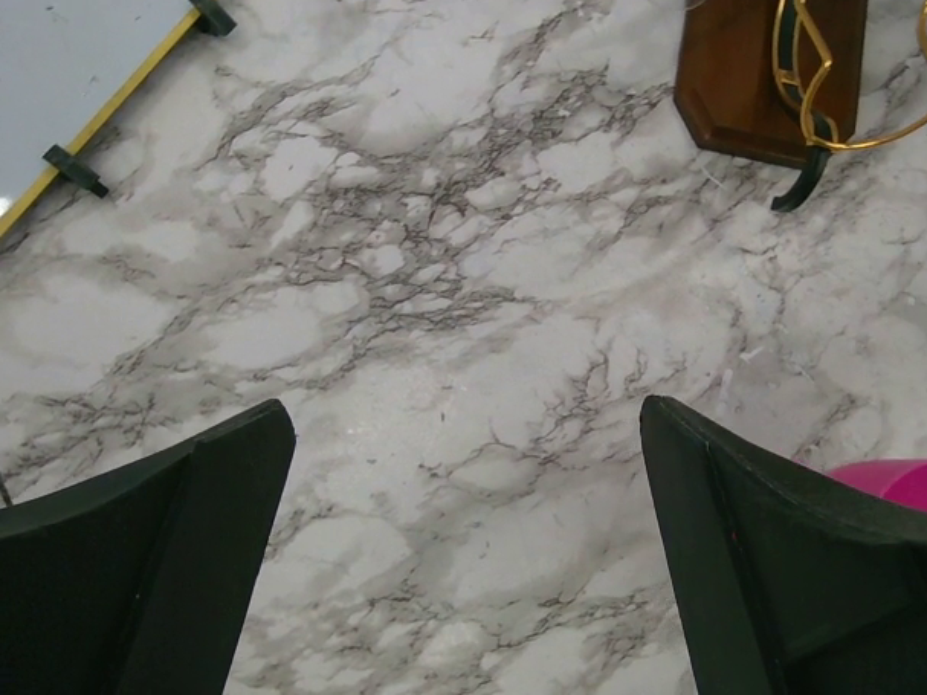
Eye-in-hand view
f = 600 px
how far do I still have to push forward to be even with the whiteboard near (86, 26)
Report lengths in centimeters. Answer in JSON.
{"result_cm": 33.1}
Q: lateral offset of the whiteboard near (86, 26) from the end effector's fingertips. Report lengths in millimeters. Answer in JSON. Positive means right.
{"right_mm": -261}
